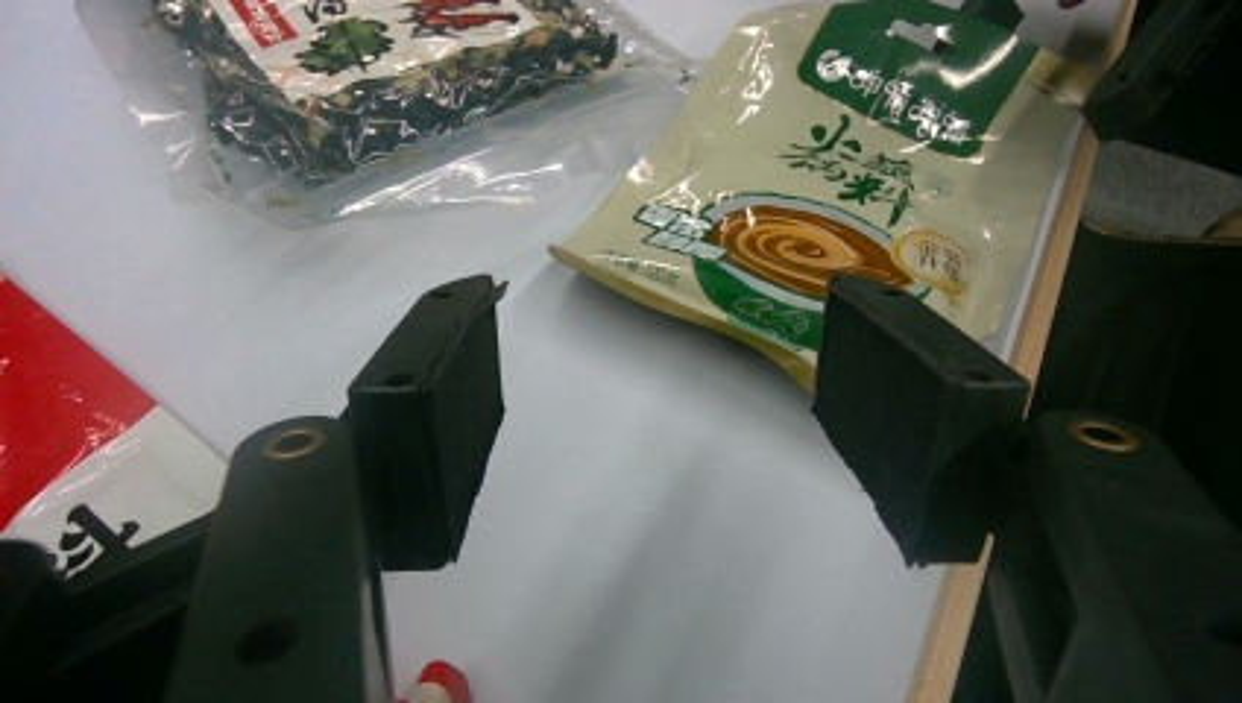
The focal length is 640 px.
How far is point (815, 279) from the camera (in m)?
0.185
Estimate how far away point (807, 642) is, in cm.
14.6
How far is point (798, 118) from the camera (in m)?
0.228
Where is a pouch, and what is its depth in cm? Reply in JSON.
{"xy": [818, 188], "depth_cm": 20.6}
